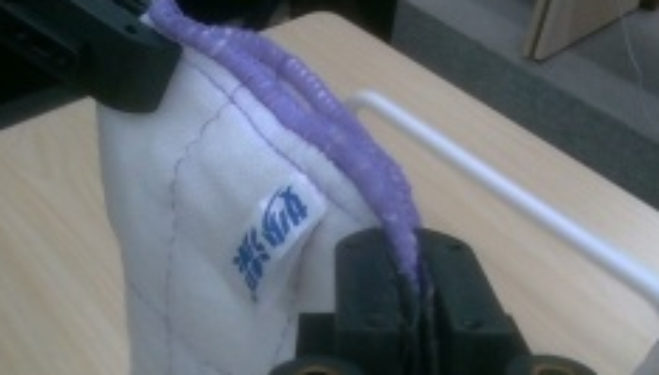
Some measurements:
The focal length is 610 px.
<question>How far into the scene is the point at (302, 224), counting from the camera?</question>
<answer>Approximately 4.3 inches.</answer>
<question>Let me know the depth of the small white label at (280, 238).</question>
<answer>It's roughly 4.5 inches from the lens.</answer>
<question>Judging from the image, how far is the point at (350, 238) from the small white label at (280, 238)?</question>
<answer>Straight line: 0.8 inches.</answer>
